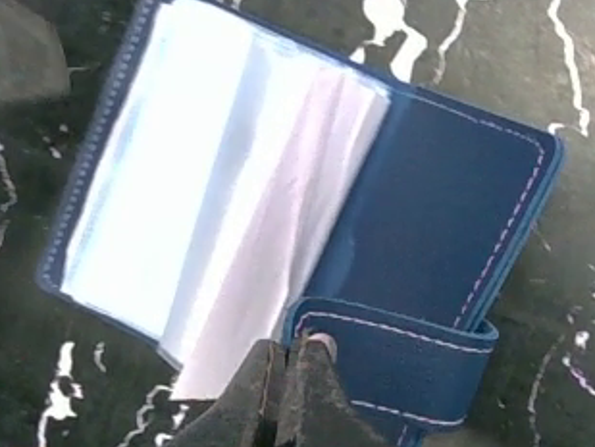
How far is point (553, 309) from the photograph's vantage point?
22.8 cm

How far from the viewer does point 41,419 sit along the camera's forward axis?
27.8cm

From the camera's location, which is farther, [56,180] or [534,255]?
[56,180]

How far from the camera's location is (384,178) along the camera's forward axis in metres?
0.222

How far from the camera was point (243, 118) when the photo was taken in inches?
9.25

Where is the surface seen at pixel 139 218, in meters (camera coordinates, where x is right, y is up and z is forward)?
(-0.046, 0.001, 0.246)

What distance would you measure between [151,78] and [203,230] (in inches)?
1.83

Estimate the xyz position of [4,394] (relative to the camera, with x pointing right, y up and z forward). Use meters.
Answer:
(-0.098, -0.057, 0.282)

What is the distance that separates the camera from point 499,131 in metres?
0.212

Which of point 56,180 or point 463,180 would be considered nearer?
point 463,180

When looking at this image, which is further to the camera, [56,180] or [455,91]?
[56,180]

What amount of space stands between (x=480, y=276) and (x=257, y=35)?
9.0 centimetres

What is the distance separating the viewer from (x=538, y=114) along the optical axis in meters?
0.228

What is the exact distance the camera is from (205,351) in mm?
241

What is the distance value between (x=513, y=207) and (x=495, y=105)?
3.6 cm

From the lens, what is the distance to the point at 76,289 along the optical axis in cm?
25.5

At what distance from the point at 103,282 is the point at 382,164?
0.300 feet

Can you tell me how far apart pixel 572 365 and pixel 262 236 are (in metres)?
0.093

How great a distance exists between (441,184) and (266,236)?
5.1 centimetres

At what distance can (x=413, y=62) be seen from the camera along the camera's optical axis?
23.8cm

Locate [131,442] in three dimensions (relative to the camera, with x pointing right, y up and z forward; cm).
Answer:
(-5.3, -7.1, 26.9)
